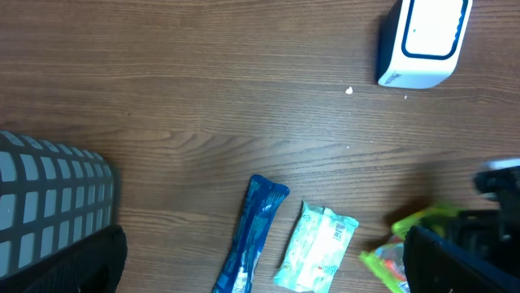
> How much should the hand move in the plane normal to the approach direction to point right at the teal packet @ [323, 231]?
8.8 cm right, 19.9 cm down.
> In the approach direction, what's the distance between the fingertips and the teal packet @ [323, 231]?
Approx. 21.2 cm.
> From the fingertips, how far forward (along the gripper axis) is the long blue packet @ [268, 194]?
Approx. 23.8 cm.
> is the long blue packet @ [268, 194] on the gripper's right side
Yes.
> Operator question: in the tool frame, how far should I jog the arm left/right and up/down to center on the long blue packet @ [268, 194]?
1.0 cm right, 15.3 cm down.
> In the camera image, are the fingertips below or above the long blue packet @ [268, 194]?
Below.
